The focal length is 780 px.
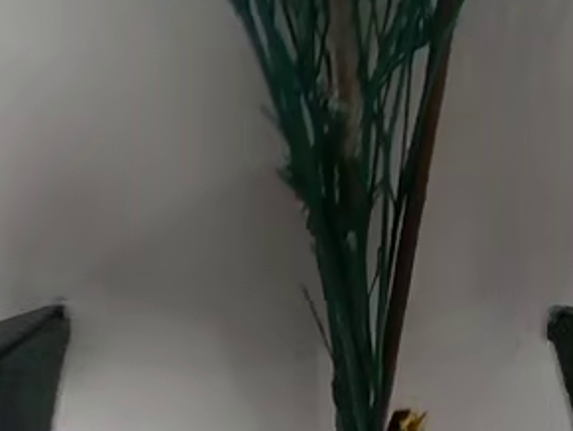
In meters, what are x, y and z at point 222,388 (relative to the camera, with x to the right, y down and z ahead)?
(-0.010, 0.026, 0.116)

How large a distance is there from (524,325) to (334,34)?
58mm

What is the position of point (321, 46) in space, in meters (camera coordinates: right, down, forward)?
(0.004, -0.018, 0.087)

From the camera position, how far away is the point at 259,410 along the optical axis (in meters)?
0.118

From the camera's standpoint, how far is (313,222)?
0.305 ft

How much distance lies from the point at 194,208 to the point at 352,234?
0.088 feet

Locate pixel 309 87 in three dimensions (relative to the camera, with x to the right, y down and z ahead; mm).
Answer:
(2, -14, 88)

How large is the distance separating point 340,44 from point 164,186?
35mm

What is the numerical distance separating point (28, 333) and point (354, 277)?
1.54 inches

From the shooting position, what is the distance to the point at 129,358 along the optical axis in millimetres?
113

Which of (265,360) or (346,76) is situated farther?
(265,360)

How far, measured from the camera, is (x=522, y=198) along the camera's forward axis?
11.7 centimetres

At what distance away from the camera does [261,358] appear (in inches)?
4.57

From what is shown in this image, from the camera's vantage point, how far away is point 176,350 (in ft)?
0.373

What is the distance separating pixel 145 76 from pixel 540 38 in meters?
0.055

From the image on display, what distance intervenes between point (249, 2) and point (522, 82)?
4.4 cm

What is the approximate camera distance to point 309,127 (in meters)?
0.089

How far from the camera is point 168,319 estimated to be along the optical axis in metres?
0.113

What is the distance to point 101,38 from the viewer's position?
0.339ft
